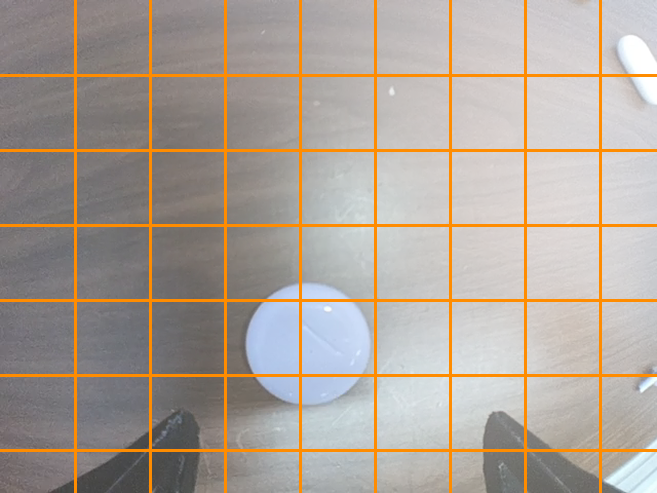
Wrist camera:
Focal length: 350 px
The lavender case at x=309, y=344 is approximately 4.9 centimeters in width.
